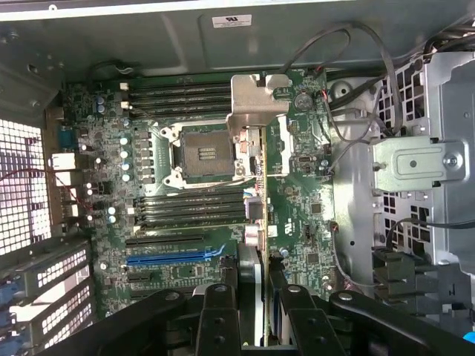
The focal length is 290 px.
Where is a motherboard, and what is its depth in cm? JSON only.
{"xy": [174, 190], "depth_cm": 33.3}
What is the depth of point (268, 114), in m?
0.133
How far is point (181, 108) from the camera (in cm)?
33.0
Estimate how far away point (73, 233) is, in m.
0.325
